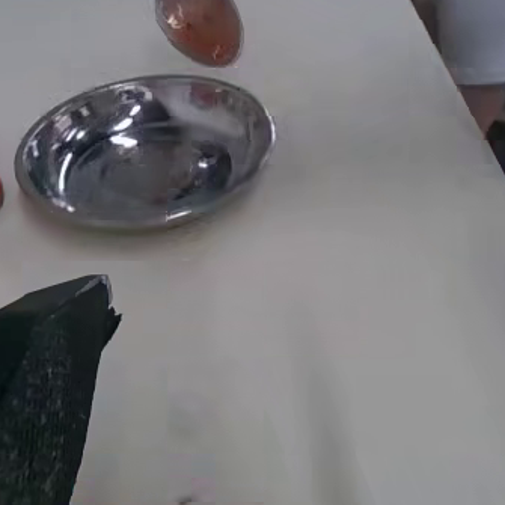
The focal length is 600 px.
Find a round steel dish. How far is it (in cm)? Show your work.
Position in the image: (148, 153)
Endpoints: (17, 153), (269, 153)
Span in pixels = 269 - 17 = 252 px
Physical span: about 13.6 cm
Depth = focal length * physical span / span in pixels = 600 * 13.6 / 252 = 32.4 cm
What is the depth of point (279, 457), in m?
0.211
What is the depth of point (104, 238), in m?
0.305
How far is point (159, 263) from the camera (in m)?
0.290
